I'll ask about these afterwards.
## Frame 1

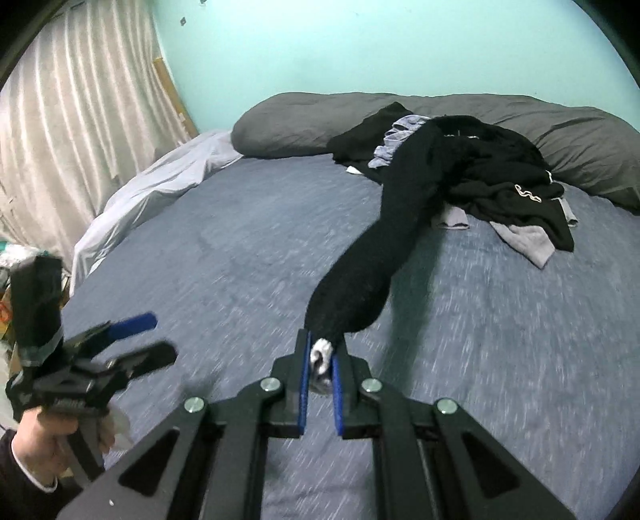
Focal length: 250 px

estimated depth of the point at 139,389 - 0.292 metres
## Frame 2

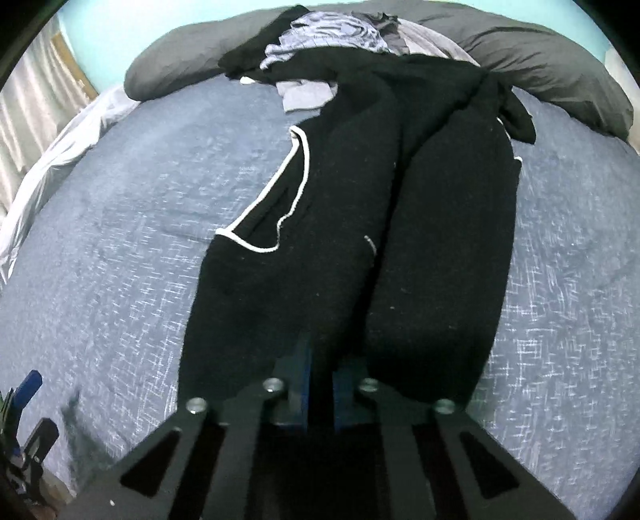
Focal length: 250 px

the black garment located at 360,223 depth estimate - 0.137 metres
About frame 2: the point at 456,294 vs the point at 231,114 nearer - the point at 456,294
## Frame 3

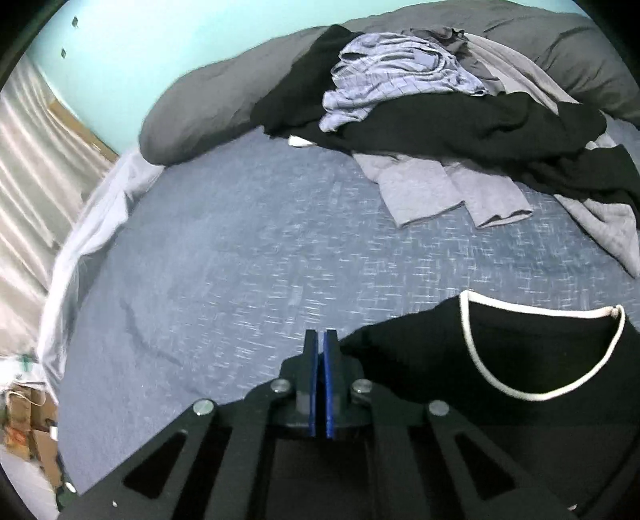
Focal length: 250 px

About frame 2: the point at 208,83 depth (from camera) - 0.494 metres
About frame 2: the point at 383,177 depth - 0.147 metres
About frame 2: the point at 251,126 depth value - 0.296 metres
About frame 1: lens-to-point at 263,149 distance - 0.905 metres
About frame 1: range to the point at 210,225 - 0.632 metres
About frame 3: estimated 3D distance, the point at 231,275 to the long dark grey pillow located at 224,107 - 0.462 metres
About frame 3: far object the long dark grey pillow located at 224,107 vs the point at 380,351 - the long dark grey pillow located at 224,107
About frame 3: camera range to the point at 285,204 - 0.317 metres
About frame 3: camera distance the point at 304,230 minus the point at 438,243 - 0.069 metres
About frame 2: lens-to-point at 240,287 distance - 0.159 metres
